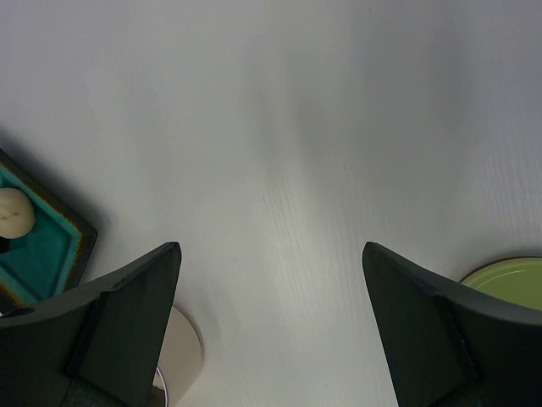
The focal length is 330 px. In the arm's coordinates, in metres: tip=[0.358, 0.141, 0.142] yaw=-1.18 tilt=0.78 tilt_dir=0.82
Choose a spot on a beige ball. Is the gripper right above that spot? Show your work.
Beige ball: at (13, 212)
Going straight down, the gripper lands at: (333, 204)
Error right in the picture ~ -0.348 m
Error up in the picture ~ -0.024 m
Picture right, in the arm's axes = (cos(yaw), sin(yaw)) = (cos(-1.18), sin(-1.18)) = (0.381, -0.925)
Picture up, in the arm's axes = (-sin(yaw), cos(yaw)) = (0.925, 0.381)
Move = error right * picture right + error up * picture up = -0.348 * (0.381, -0.925) + (-0.024) * (0.925, 0.381) = (-0.155, 0.313) m
New position = tip + move = (0.358, 0.141) + (-0.155, 0.313) = (0.203, 0.454) m
Length of the move = sqrt((-0.155)**2 + 0.313**2) = 0.349 m
Lined up (within 0.02 m)? 0.349 >= 0.02, so no
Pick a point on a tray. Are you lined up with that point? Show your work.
Tray: at (42, 247)
Going straight down, the gripper lands at: (333, 204)
Error right in the picture ~ -0.349 m
Error up in the picture ~ -0.072 m
Picture right, in the arm's axes = (cos(yaw), sin(yaw)) = (cos(-1.18), sin(-1.18)) = (0.381, -0.925)
Picture up, in the arm's axes = (-sin(yaw), cos(yaw)) = (0.925, 0.381)
Move = error right * picture right + error up * picture up = -0.349 * (0.381, -0.925) + (-0.072) * (0.925, 0.381) = (-0.200, 0.295) m
New position = tip + move = (0.358, 0.141) + (-0.200, 0.295) = (0.158, 0.436) m
Length of the move = sqrt((-0.200)**2 + 0.295**2) = 0.356 m
Lined up (within 0.02 m)? 0.356 >= 0.02, so no
